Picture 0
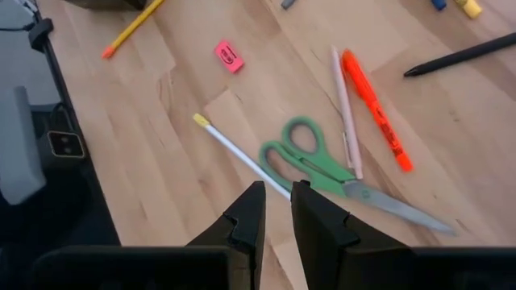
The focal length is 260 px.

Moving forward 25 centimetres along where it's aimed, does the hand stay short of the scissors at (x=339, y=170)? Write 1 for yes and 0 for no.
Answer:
0
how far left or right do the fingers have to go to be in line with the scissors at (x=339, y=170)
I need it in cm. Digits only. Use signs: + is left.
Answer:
-7.3
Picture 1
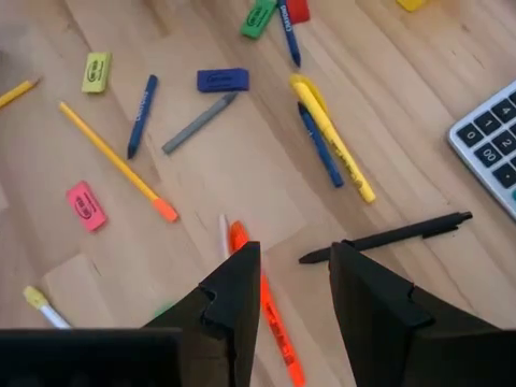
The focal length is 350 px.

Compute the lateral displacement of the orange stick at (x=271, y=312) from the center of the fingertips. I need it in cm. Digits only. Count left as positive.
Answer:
0.6
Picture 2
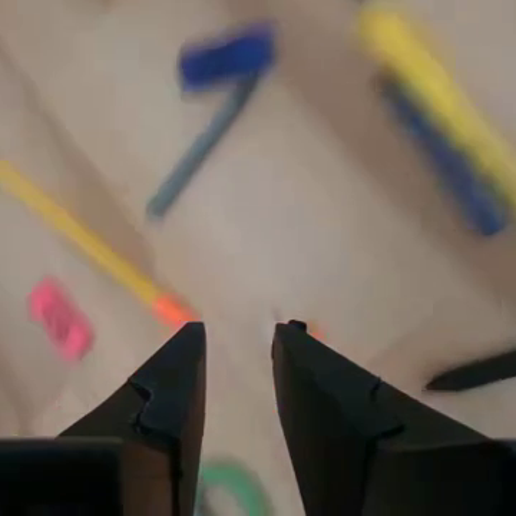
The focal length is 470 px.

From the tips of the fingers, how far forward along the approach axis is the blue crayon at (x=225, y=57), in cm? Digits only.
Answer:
16.3
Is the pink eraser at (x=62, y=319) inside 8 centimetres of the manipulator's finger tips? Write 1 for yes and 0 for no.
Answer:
0
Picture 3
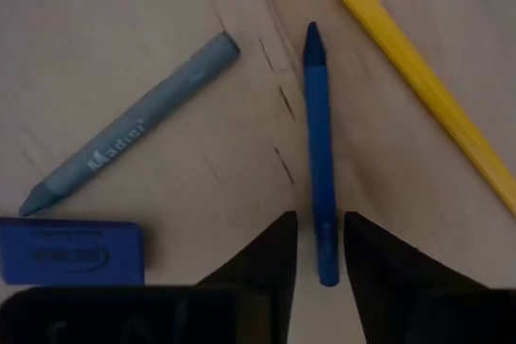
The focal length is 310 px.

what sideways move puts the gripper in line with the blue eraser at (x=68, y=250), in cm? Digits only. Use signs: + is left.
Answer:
8.5
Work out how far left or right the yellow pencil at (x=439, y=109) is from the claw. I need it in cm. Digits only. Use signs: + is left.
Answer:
-3.7
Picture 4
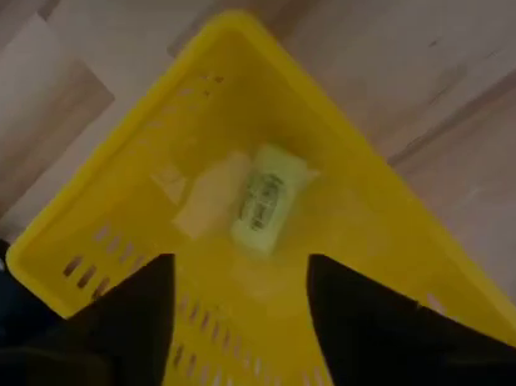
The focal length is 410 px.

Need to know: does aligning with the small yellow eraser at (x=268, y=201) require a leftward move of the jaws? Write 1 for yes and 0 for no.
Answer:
0
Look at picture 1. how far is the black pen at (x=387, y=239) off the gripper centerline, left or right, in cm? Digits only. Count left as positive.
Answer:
-8.9
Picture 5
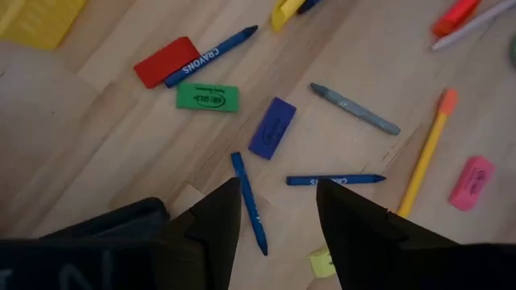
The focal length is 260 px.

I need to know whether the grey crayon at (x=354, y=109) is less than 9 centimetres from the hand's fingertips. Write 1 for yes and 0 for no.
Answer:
0
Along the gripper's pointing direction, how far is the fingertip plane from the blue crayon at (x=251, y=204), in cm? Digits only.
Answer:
8.8
